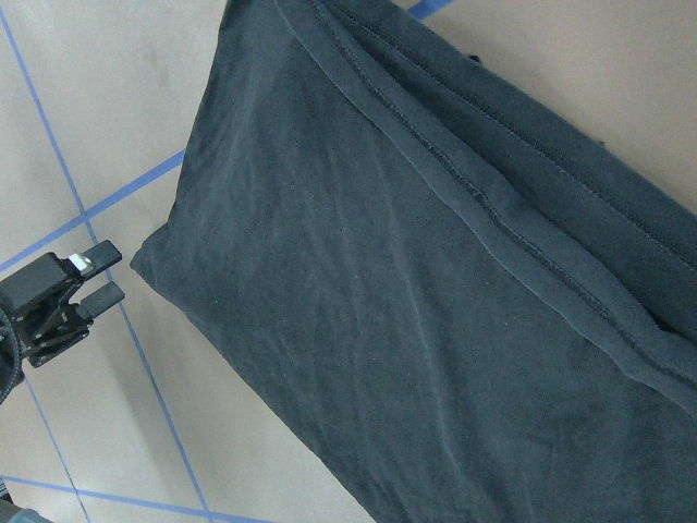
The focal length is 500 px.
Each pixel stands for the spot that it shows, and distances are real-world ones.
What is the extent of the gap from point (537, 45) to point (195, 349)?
1.401 ft

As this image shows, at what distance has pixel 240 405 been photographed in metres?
0.515

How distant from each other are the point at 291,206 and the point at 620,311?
0.784 ft

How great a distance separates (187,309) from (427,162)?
308 mm

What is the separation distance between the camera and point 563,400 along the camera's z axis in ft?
1.039

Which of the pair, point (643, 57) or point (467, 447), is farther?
point (467, 447)

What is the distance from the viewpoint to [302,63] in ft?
1.164

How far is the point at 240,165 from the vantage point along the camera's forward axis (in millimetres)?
413

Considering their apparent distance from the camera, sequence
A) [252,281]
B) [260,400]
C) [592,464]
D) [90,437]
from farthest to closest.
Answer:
1. [90,437]
2. [260,400]
3. [252,281]
4. [592,464]

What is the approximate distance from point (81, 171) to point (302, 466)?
15.65 inches

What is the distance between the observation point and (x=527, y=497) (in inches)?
13.71

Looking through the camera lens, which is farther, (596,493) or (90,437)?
(90,437)

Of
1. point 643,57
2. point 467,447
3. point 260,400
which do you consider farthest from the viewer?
point 260,400

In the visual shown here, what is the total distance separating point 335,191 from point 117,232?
30.8cm

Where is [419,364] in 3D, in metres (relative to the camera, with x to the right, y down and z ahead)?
(0.051, 0.077, 0.370)

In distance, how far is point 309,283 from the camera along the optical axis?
0.409 m

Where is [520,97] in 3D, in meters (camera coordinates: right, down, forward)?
(0.094, -0.090, 0.279)

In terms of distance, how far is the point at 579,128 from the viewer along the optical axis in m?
0.269

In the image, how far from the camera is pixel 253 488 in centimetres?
54.3

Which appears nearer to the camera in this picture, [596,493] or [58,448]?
[596,493]

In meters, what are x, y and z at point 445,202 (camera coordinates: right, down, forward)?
(0.061, -0.037, 0.322)

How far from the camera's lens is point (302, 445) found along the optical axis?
1.566 feet

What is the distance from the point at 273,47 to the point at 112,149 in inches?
9.69
